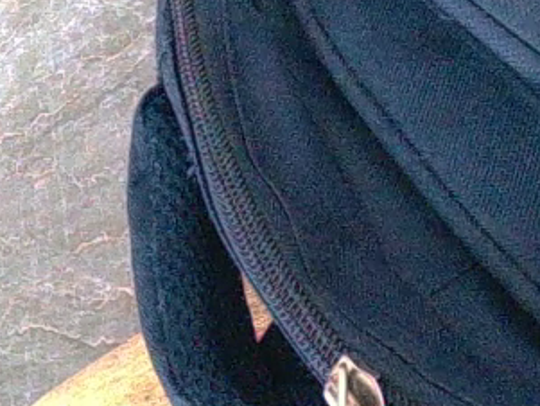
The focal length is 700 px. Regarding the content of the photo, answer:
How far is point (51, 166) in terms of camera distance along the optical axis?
1.094ft

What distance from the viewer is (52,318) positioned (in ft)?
1.015

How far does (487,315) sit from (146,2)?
0.237 m

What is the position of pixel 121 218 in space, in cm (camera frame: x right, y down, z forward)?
(-6.1, 0.7, 29.8)

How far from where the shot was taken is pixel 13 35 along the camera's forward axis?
1.234 ft

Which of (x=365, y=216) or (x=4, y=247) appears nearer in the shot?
(x=365, y=216)

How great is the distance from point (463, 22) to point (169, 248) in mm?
77

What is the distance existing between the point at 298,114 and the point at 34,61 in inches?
9.58

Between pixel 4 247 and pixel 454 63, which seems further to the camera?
pixel 4 247

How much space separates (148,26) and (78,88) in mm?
47

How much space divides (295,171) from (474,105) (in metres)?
0.039

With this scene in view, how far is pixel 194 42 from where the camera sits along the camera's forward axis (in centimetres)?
15.0

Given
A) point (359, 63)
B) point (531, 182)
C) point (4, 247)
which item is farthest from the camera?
point (4, 247)

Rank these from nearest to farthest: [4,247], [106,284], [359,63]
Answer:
1. [359,63]
2. [106,284]
3. [4,247]

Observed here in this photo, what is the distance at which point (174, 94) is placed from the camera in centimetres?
15.4

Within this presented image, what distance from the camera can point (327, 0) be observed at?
0.167m

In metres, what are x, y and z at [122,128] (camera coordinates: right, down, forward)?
(-0.062, -0.031, 0.309)

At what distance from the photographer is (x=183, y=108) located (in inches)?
5.89

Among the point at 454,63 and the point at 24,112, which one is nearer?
the point at 454,63

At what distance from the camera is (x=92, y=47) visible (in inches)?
13.17

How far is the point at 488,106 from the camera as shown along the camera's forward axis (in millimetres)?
139

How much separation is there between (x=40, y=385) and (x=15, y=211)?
85mm

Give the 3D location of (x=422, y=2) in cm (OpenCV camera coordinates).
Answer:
(3.3, -4.3, 15.3)
